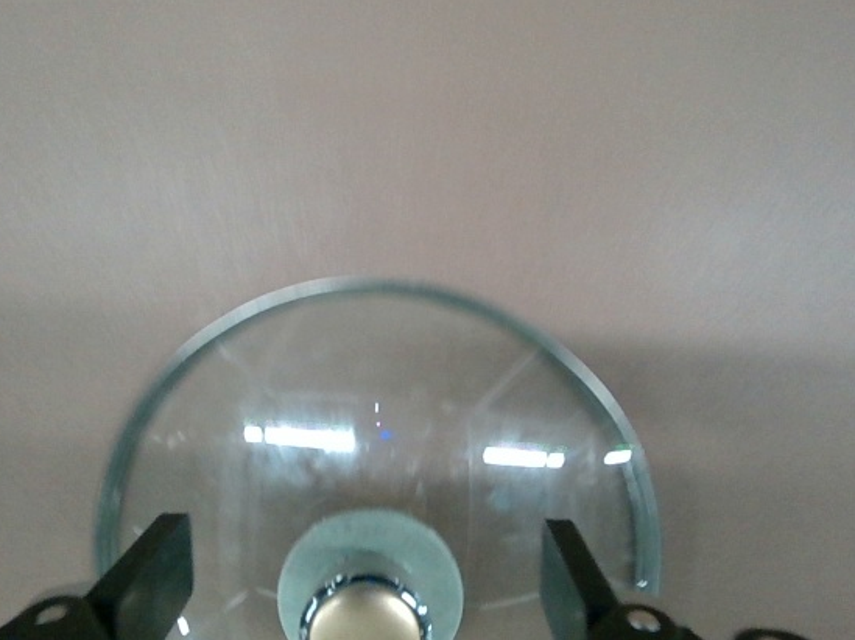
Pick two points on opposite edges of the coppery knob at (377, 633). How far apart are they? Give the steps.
True size: about 4.2 cm
Edges: (301, 633), (430, 633)
Size in the image = 430 - 301 = 129 px
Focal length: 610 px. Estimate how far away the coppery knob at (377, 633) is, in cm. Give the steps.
Depth = focal length * true size / size in the image = 610 * 4.2 / 129 = 19.9 cm
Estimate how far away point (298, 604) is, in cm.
20.8
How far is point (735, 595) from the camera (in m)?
0.261
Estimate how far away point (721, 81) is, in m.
0.250
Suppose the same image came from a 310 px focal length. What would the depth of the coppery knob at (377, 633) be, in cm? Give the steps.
Depth = focal length * true size / size in the image = 310 * 4.2 / 129 = 10.1 cm
